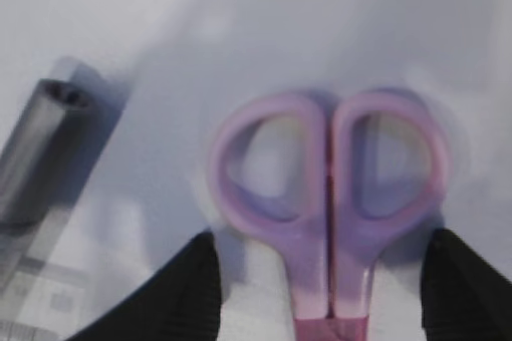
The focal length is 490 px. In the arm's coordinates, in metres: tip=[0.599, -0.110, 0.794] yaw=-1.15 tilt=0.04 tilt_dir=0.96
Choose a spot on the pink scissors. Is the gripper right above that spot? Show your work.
Pink scissors: at (330, 211)
Where the gripper would land: (318, 244)
Gap right in the picture ≈ 0.003 m
Gap up in the picture ≈ 0.012 m
Picture right, in the arm's axes = (cos(yaw), sin(yaw)) = (cos(-1.15), sin(-1.15)) = (0.408, -0.913)
Picture up, in the arm's axes = (-sin(yaw), cos(yaw)) = (0.913, 0.408)
Move = gap right × picture right + gap up × picture up = 0.003 × (0.408, -0.913) + 0.012 × (0.913, 0.408) = (0.012, 0.002) m
Target = tip + move = (0.599, -0.110) + (0.012, 0.002) = (0.611, -0.108) m
Length of the move = √(0.012² + 0.002²) = 0.012 m
Lined up (within 0.02 m)? 0.012 < 0.02, so yes
